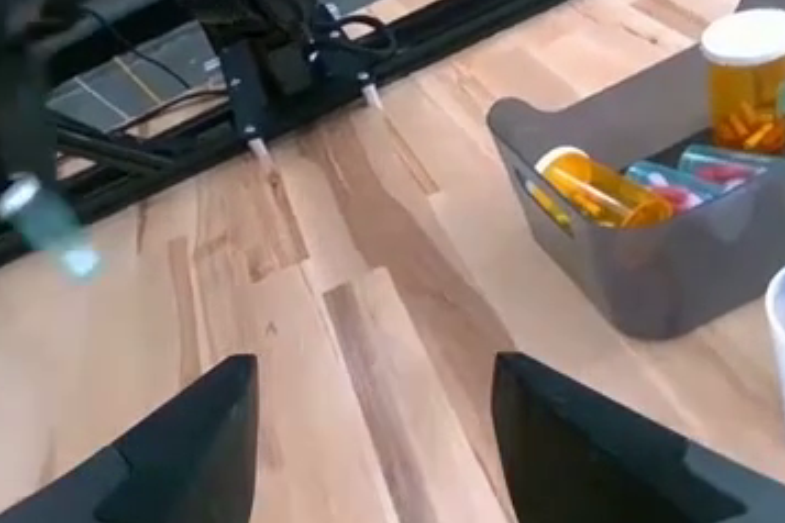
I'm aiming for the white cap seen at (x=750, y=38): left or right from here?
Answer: Right.
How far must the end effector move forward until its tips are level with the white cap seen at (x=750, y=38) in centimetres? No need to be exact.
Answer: 29 centimetres.
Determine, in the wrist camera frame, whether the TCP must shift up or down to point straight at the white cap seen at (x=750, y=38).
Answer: Up.
